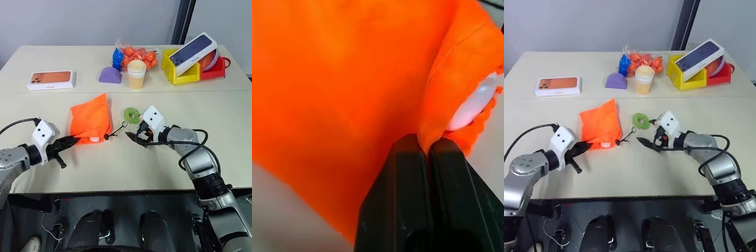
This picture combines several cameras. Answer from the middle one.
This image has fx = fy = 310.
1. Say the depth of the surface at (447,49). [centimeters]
Roughly 9.8 centimeters.
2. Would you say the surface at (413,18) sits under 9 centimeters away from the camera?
nope
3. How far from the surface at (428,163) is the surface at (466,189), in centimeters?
Roughly 1.2 centimeters in a straight line.
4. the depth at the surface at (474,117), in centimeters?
Estimated at 12.3 centimeters.
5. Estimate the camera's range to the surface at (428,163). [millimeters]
I'd estimate 75 millimeters.
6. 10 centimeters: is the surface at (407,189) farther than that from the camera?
nope
